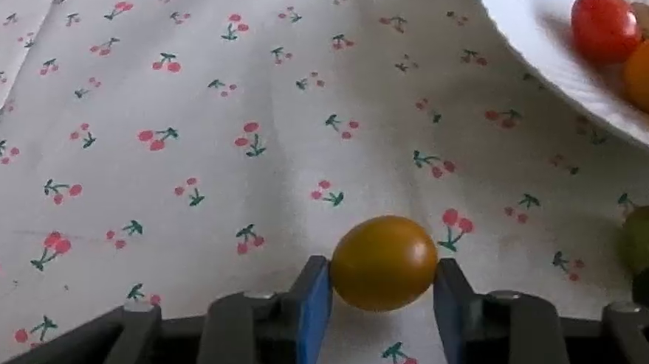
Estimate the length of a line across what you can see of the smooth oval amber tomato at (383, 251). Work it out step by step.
Physical size ≈ 2.7 cm
Opposite edges: (383, 216), (383, 312)
Apparent size = 312 − 216 = 96 px
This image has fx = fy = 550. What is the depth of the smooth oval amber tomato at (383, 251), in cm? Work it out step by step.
Distance = focal length × physical size ÷ apparent size = 550 × 2.7 ÷ 96 = 15.5 cm
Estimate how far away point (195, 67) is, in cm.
24.8
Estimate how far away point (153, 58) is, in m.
0.249
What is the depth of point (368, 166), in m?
0.213
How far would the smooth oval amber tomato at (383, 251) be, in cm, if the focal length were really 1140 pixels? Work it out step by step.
Distance = focal length × physical size ÷ apparent size = 1140 × 2.7 ÷ 96 = 32.1 cm
